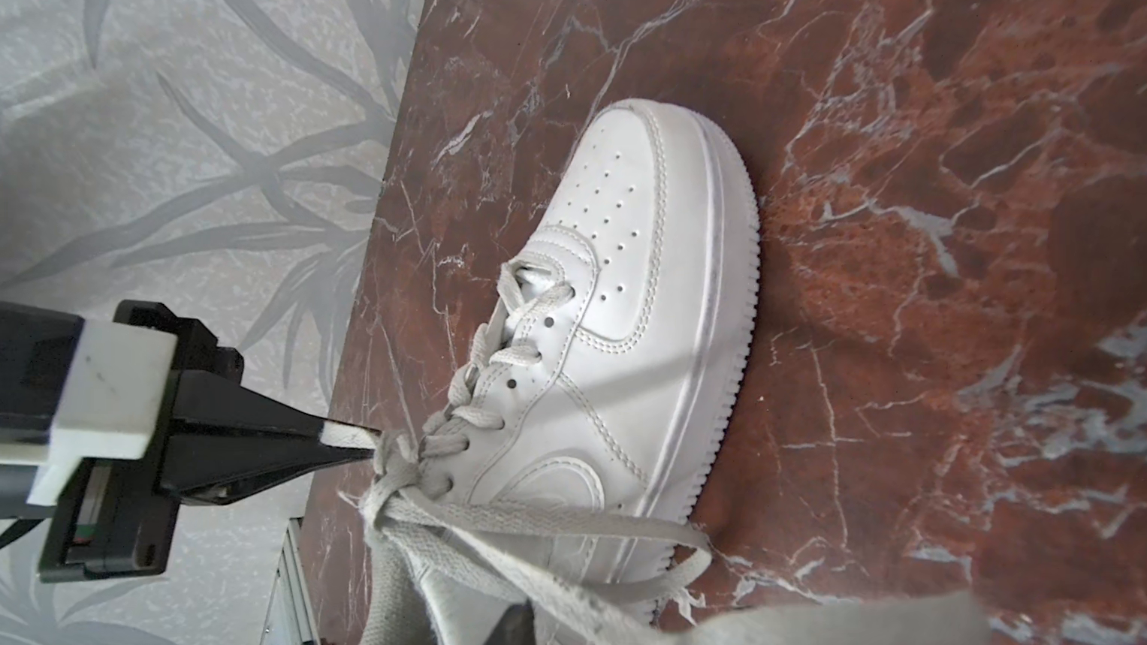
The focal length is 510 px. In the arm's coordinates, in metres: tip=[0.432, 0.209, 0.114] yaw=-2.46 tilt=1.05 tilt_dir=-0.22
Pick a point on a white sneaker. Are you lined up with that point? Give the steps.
White sneaker: pixel (560, 463)
Where the gripper would land if it went straight down: (859, 569)
Error right in the picture ≈ -0.074 m
Error up in the picture ≈ 0.033 m
Picture right, in the arm's axes = (cos(yaw), sin(yaw)) = (cos(-2.46), sin(-2.46)) = (-0.777, -0.630)
Picture up, in the arm's axes = (-sin(yaw), cos(yaw)) = (0.630, -0.777)
Move = error right × picture right + error up × picture up = -0.074 × (-0.777, -0.630) + 0.033 × (0.630, -0.777) = (0.078, 0.021) m
Goal = tip + move = (0.432, 0.209) + (0.078, 0.021) = (0.510, 0.230) m
Length of the move = √(0.078² + 0.021²) = 0.081 m
Lined up (within 0.02 m)? 0.081 ≥ 0.02, so no
